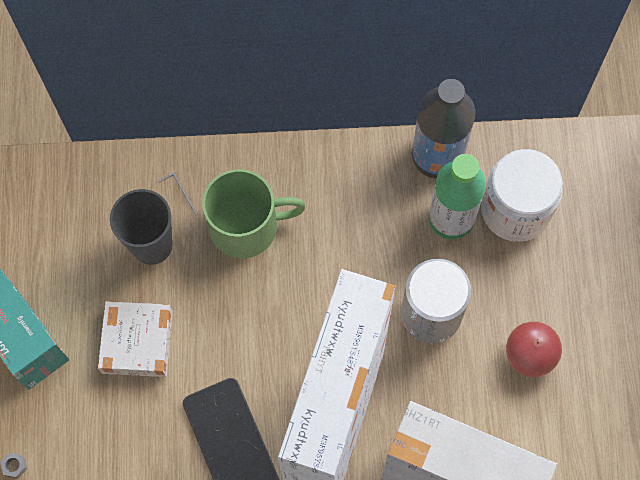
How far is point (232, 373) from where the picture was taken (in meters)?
1.507

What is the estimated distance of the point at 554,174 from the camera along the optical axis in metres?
1.481

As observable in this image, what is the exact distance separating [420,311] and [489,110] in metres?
0.946

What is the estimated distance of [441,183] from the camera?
1.445 meters

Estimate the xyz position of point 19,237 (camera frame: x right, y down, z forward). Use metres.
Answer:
(-0.373, -0.003, 1.564)

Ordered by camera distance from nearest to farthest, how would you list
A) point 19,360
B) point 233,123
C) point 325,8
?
1. point 19,360
2. point 325,8
3. point 233,123

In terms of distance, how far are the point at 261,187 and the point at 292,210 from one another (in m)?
0.050

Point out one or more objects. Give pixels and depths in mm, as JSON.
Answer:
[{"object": "box", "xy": [135, 339], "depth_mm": 1490}, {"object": "can", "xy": [435, 300], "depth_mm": 1420}]

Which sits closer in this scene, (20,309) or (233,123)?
(20,309)

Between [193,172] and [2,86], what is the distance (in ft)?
3.608

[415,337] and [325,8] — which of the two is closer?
[415,337]

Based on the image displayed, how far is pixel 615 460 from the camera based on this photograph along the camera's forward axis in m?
1.471

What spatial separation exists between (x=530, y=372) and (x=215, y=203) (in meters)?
0.432

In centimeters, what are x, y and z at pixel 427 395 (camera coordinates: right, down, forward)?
(12.8, 18.5, 149.7)

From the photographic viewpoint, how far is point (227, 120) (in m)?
2.271

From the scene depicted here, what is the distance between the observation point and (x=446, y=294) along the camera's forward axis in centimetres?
142.2

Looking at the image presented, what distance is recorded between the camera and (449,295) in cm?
142.2

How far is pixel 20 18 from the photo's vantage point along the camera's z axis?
1884 mm
